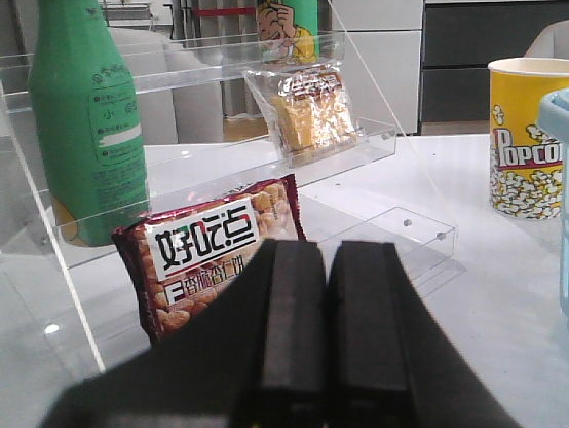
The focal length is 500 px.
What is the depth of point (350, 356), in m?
0.075
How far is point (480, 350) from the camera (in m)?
0.395
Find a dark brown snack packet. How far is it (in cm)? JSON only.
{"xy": [183, 254], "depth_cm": 33.6}
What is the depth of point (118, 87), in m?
0.336
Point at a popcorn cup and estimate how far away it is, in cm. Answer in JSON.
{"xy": [526, 156], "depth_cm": 57.5}
